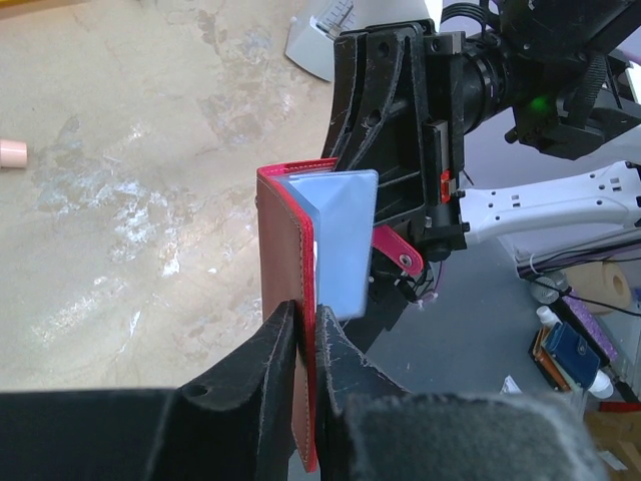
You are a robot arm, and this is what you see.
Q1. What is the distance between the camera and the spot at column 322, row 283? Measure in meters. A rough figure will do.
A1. 0.21 m

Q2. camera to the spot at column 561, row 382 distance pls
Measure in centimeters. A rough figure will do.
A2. 73 cm

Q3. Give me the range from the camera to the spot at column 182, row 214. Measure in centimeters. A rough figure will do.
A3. 46 cm

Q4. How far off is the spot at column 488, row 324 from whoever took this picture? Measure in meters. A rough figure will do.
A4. 0.71 m

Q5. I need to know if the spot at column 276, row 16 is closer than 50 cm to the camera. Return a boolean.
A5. false

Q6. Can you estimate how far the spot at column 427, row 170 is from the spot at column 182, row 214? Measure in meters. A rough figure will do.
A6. 0.33 m

